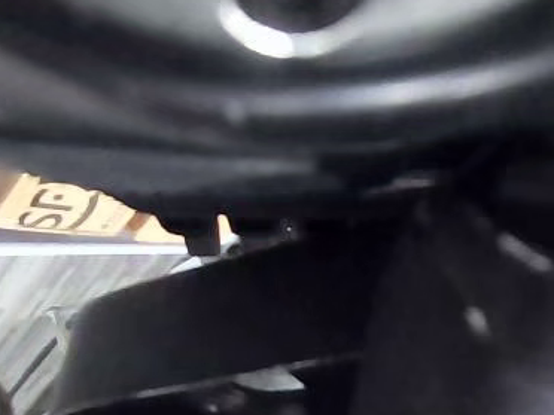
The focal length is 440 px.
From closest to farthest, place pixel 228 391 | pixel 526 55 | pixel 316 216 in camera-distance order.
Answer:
pixel 526 55 → pixel 316 216 → pixel 228 391

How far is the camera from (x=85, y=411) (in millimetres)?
93

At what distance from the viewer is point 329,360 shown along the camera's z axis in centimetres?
7.4

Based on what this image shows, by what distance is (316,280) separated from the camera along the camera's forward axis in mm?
83

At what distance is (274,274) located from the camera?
8.6 cm

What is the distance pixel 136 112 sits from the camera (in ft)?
0.168

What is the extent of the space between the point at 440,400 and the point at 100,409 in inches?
3.22

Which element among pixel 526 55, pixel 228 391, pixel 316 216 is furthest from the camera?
pixel 228 391

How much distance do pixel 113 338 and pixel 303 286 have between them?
4.2 cm

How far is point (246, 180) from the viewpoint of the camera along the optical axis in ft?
0.201

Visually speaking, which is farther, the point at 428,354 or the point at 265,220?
the point at 265,220

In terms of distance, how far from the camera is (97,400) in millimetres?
83

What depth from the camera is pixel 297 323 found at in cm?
7.9

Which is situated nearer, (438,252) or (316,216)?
(438,252)

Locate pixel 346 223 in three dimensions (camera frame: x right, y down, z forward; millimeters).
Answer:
(14, 3, 88)

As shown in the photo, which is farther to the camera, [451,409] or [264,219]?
[264,219]

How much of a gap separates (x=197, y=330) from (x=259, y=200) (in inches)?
1.27

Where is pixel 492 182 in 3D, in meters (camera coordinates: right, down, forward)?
(0.024, -0.003, 0.050)

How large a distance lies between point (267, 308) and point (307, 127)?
42 mm

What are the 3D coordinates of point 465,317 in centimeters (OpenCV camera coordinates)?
(2.0, 1.2, 4.6)

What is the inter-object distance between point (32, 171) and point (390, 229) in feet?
0.196

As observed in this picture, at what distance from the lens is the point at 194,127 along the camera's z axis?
52 millimetres

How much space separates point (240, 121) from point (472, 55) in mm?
24
